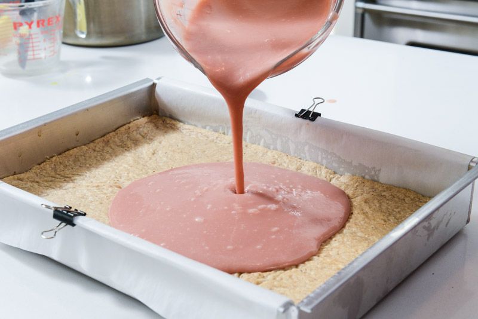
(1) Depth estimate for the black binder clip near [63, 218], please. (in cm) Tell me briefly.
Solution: 65.0 cm, roughly.
